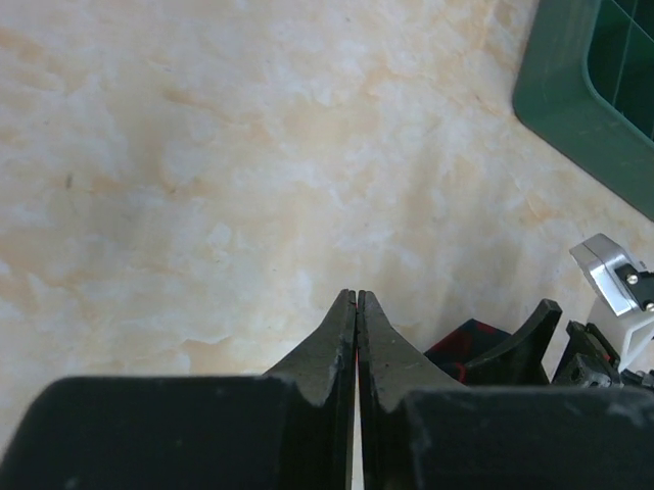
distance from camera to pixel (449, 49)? That's 14.9 inches.
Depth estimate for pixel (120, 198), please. Somewhere near 10.7 inches.
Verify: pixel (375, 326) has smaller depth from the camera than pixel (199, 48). Yep
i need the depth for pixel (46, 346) It's 9.9 inches away.
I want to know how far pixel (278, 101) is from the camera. 12.4 inches.
